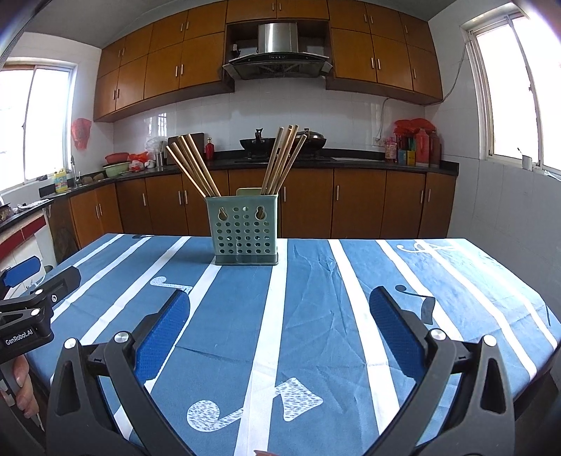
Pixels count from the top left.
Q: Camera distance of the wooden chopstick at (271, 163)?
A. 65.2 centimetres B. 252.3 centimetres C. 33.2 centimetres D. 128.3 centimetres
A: C.
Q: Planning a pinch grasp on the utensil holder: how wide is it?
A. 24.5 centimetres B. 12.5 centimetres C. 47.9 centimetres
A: B.
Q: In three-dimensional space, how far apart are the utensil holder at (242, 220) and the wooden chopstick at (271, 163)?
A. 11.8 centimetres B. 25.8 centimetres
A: A.
